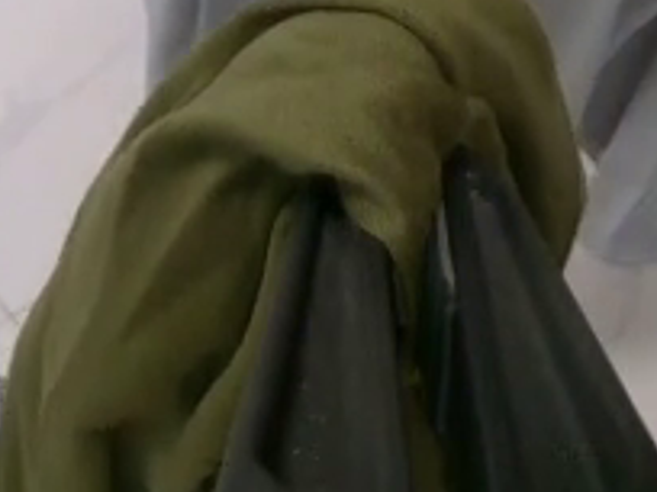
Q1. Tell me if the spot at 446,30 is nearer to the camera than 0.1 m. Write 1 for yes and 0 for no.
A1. 0

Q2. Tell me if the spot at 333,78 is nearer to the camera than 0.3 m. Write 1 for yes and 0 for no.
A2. 1

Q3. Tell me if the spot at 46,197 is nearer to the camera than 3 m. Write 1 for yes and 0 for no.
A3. 1

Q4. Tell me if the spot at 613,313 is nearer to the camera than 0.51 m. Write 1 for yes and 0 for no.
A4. 0

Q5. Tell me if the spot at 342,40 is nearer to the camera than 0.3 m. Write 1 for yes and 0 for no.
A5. 1

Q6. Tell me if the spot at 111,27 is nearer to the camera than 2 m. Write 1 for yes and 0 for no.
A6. 1

